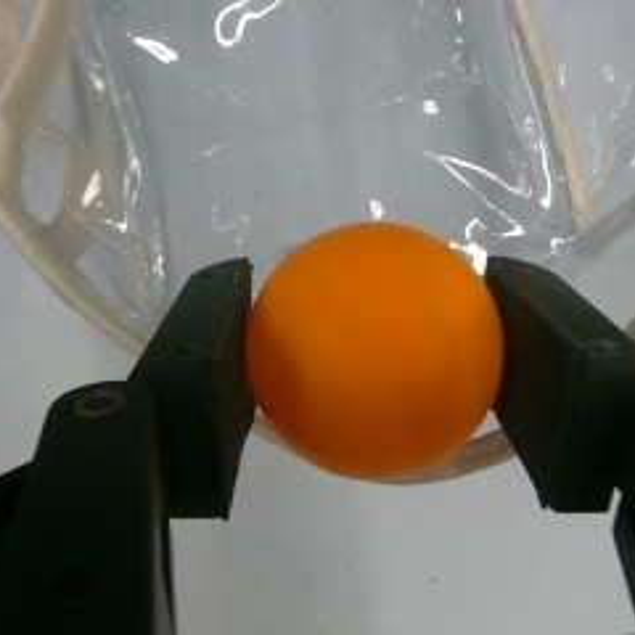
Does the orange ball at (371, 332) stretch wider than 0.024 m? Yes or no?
yes
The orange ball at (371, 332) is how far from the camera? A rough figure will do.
0.09 m
